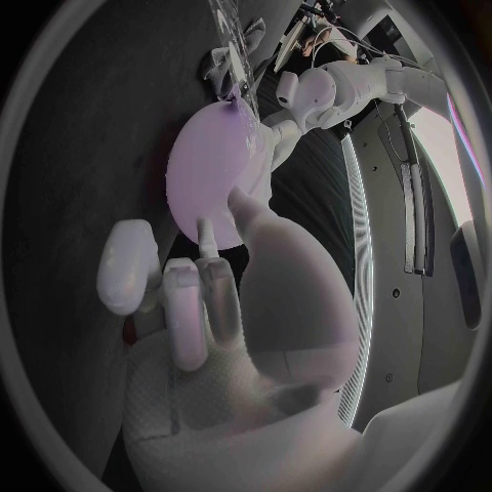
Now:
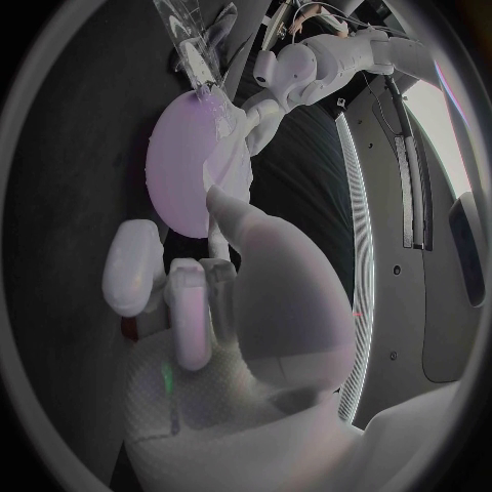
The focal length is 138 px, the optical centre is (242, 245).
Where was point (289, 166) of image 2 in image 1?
[295, 184]
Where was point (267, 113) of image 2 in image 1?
[287, 133]
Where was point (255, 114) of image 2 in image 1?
[277, 133]
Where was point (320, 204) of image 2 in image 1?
[323, 224]
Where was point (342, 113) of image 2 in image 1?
[348, 134]
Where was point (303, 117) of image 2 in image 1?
[312, 137]
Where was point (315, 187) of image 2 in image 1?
[319, 206]
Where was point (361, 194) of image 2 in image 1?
[363, 215]
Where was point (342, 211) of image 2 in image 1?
[344, 232]
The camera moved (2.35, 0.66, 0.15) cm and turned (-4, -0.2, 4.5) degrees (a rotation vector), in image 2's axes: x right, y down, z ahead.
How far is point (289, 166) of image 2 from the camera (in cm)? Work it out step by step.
Same point in image 1: (295, 184)
Lens distortion: too large to triangulate
Depth by eye ≈ 100.3 cm
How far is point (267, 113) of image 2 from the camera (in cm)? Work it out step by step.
Same point in image 1: (287, 133)
Lens distortion: too large to triangulate
Depth by eye ≈ 19.7 cm
